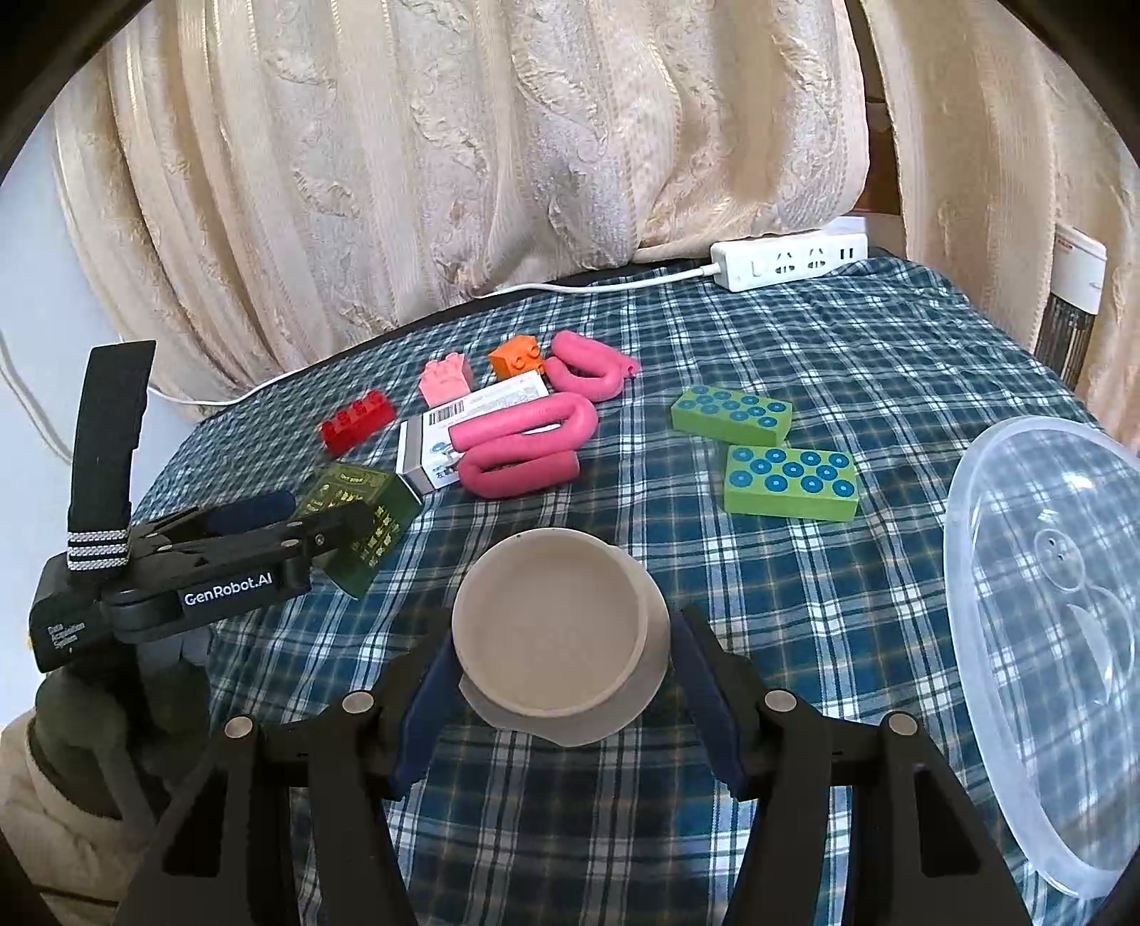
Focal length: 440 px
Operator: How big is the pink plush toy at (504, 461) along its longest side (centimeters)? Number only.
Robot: 7.6
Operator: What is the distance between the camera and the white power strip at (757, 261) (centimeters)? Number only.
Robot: 33.6
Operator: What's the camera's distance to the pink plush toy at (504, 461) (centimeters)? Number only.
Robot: 23.3
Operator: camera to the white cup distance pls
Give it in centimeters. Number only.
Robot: 10.5
